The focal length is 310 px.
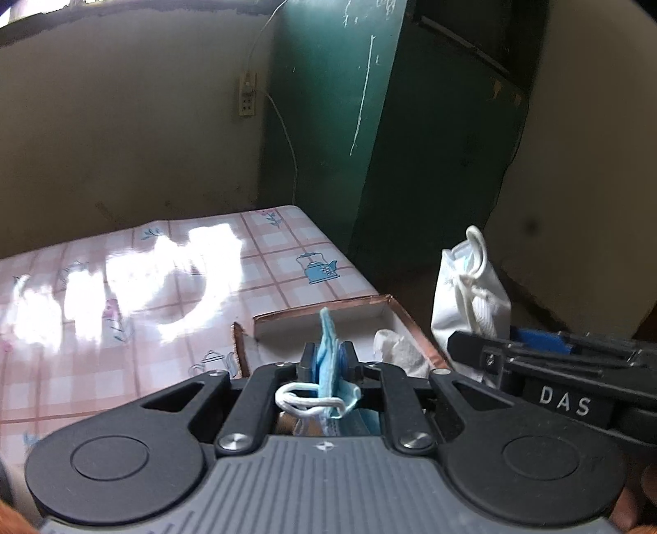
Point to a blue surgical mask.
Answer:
(329, 353)

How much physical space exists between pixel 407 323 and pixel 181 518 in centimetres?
32.9

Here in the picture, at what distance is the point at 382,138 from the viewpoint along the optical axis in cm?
61.4

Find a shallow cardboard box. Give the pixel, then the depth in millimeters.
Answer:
[394, 306], 357 millimeters

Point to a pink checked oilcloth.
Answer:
(164,296)

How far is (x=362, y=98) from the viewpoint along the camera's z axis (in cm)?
59.9

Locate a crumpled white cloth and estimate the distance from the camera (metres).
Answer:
[396, 349], 0.285 metres

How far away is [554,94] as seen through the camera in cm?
74.4

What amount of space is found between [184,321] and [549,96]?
52.09 inches

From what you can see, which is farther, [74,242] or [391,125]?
[391,125]

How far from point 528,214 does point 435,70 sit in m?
0.766

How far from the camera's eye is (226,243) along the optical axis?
0.447 meters

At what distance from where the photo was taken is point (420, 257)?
1.017 meters

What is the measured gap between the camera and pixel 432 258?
1.073m

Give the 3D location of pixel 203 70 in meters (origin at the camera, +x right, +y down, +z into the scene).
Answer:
(-0.401, -0.678, 0.755)

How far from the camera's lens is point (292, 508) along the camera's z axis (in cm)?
4.2

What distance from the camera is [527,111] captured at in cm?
85.9

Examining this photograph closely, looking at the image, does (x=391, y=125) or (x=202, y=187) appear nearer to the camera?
(x=391, y=125)

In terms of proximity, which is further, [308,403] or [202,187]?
[202,187]

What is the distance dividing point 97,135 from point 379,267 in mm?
997

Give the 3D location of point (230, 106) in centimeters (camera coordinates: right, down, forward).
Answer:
(-33.4, -59.6, 89.0)
